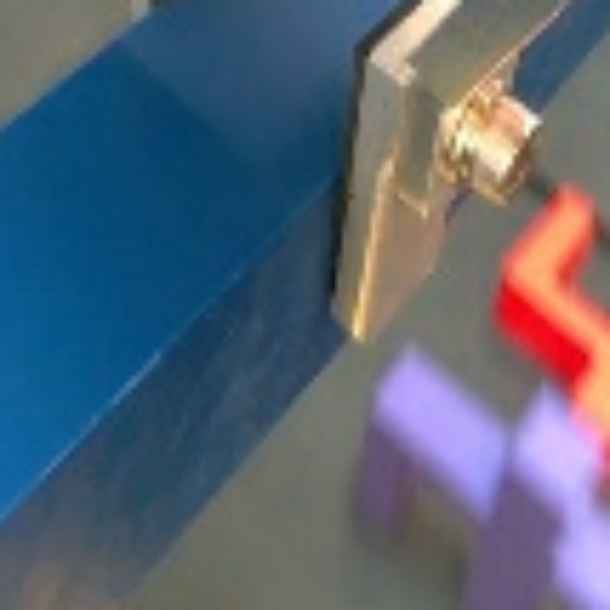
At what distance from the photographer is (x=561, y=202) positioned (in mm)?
542

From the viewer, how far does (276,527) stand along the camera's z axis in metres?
0.451

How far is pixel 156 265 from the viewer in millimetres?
127

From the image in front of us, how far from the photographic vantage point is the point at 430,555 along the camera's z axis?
45.1 centimetres

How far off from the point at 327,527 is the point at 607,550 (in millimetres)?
135

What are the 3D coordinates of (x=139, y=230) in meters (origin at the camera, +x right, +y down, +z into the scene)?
(-0.024, -0.008, 0.130)

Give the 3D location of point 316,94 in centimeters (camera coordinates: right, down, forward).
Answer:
(0.2, -2.6, 15.0)

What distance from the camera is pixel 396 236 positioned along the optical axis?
0.144 m

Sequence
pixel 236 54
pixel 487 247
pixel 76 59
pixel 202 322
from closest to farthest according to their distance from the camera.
pixel 202 322
pixel 236 54
pixel 76 59
pixel 487 247

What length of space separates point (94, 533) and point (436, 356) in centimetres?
40.2

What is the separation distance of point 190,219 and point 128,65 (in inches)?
1.09

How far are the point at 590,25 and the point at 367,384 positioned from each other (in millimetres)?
298

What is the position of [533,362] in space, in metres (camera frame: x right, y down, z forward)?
(0.127, 0.025, 0.517)

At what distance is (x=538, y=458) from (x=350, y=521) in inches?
4.79

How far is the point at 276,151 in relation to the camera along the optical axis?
142mm

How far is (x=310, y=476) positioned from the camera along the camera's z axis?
0.467m

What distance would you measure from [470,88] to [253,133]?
0.118ft

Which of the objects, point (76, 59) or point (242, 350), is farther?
point (76, 59)

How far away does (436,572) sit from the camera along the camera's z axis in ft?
1.463

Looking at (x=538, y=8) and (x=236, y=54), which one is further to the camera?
(x=236, y=54)

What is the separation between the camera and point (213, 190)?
0.136 m

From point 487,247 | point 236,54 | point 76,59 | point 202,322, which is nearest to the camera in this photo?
point 202,322

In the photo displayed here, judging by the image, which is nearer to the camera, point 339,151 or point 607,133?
point 339,151
